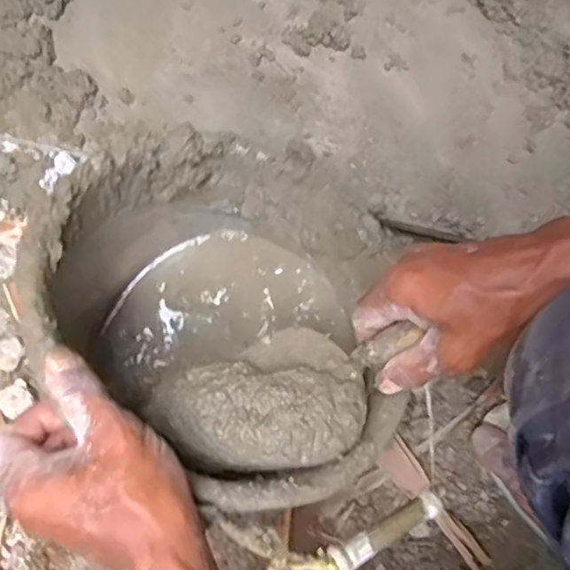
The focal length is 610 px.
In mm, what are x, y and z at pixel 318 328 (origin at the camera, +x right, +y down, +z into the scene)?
(29, 38, 534)

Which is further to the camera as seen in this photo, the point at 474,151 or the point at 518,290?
the point at 474,151

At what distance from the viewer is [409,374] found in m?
0.391

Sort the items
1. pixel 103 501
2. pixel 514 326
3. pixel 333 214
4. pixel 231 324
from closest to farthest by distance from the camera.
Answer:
pixel 103 501 < pixel 514 326 < pixel 333 214 < pixel 231 324

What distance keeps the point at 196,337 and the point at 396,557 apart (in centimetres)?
28.7

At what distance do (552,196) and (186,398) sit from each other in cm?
43.6

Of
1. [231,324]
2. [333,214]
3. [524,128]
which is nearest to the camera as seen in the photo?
[333,214]

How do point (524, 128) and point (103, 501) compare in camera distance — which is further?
point (524, 128)

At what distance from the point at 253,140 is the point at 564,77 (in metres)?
0.339

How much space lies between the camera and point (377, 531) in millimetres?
371

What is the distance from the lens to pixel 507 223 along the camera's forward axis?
61.7 cm

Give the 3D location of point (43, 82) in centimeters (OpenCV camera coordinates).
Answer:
(-26.7, -22.4, 67.6)

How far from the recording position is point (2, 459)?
0.337 m

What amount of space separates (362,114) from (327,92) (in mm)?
46

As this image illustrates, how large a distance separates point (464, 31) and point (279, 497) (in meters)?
0.544

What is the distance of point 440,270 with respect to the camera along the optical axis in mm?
364

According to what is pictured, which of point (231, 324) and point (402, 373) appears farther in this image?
point (231, 324)

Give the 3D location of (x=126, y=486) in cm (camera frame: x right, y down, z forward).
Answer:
(-8.2, 10.4, 31.7)

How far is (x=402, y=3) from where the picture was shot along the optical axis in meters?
0.678

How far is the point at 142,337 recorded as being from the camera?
1.886ft

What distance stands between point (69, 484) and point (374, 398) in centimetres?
21.1

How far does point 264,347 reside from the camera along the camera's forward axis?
449 mm

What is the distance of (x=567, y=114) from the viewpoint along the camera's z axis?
0.640m
